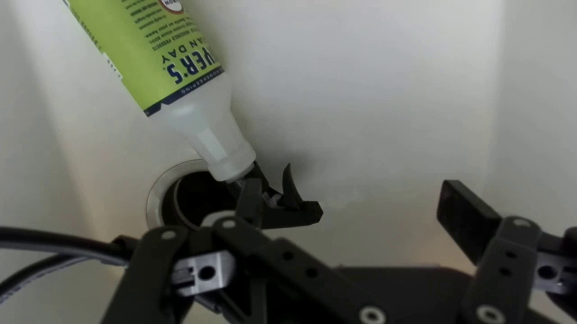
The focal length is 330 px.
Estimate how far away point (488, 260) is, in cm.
9.1
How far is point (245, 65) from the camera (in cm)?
28.4
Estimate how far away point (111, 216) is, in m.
0.32
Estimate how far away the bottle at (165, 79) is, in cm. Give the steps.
Real span ≈ 6.3 cm
Endpoints: (135, 100), (210, 49)
Apparent span = √((210 − 135)² + (100 − 49)²) = 91 px
Distance from the camera = focal length × real span ÷ apparent span = 330 × 6.3 ÷ 91 = 22.8 cm
